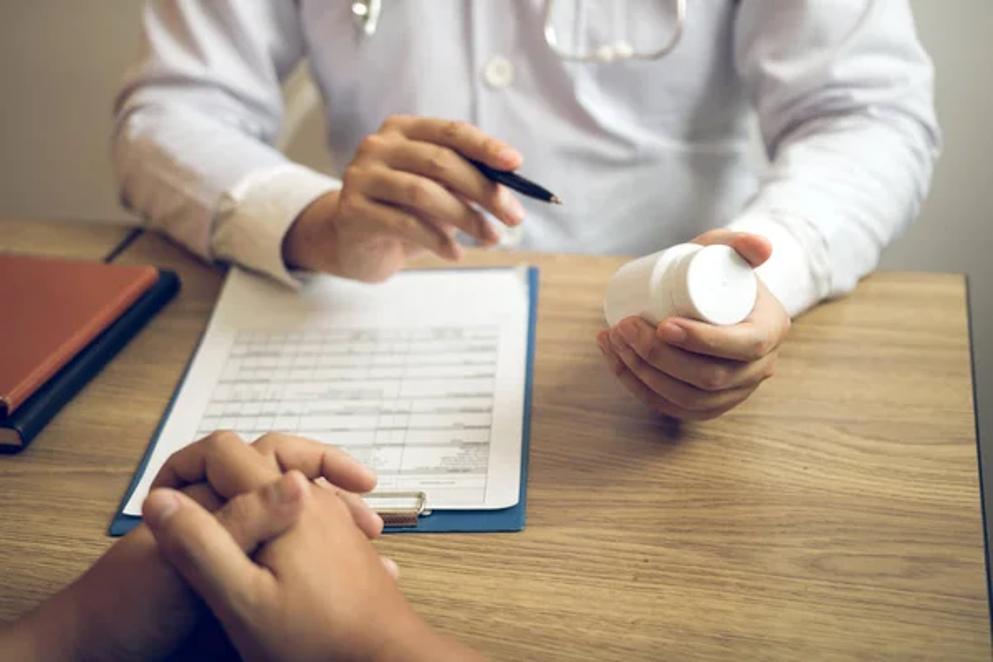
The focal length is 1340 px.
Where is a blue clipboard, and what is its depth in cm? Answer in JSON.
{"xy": [426, 522], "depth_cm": 73.9}
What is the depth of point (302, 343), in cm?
89.3
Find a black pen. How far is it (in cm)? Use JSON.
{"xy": [517, 182], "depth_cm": 82.8}
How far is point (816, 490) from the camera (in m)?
0.747
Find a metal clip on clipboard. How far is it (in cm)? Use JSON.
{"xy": [398, 507], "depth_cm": 73.9}
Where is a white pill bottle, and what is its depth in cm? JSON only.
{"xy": [684, 287], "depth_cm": 72.0}
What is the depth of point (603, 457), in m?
0.777
